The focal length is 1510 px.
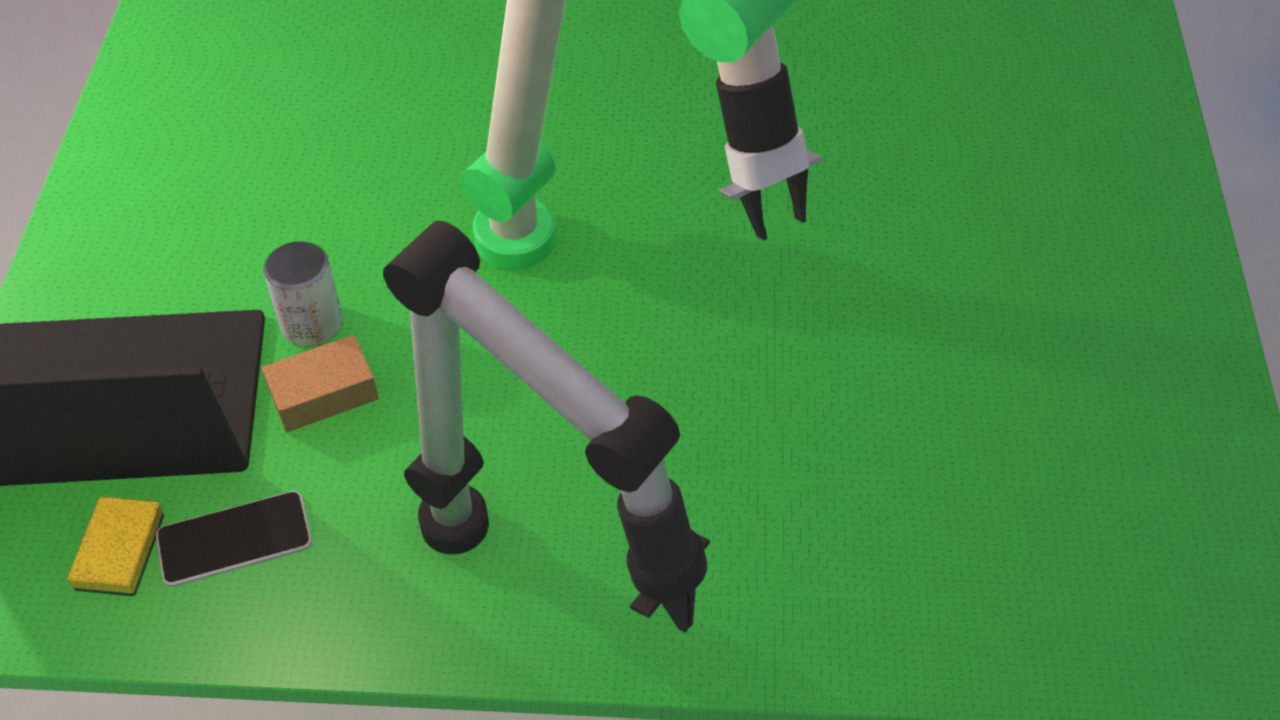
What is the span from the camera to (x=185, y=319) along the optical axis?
1786 millimetres

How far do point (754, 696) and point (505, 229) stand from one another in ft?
2.130

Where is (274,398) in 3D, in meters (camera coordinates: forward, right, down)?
(1.676, -0.407, 0.043)

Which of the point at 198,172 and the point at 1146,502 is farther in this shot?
the point at 198,172

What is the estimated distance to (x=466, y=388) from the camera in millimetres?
1736

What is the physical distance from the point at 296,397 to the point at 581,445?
322 mm

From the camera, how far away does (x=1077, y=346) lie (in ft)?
5.802

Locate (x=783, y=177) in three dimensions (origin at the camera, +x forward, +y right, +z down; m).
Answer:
(1.493, 0.142, -0.181)

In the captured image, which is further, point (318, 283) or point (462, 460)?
point (318, 283)

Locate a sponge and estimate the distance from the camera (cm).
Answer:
(116,546), 157.9 cm

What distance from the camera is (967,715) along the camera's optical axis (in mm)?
1483

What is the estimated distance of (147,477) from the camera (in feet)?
5.446

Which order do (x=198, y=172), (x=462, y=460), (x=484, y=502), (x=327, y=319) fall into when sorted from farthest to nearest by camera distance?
(x=198, y=172) → (x=327, y=319) → (x=484, y=502) → (x=462, y=460)

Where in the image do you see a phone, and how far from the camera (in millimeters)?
(233, 538), 1604 millimeters

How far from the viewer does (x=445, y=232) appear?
1250 millimetres

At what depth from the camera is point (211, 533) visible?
1.608 metres

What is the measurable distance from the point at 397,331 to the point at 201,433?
291 mm

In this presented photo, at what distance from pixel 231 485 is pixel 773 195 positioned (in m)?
0.759

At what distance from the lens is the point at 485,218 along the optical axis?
6.079 feet
